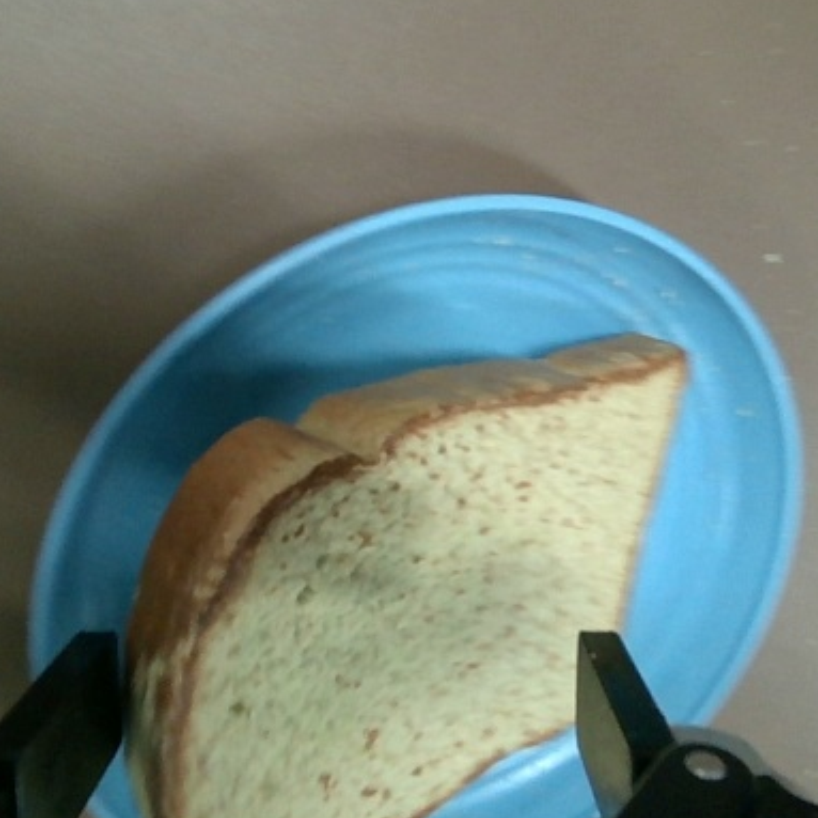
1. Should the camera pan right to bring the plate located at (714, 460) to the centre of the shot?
yes
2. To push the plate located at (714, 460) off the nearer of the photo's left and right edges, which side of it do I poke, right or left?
left
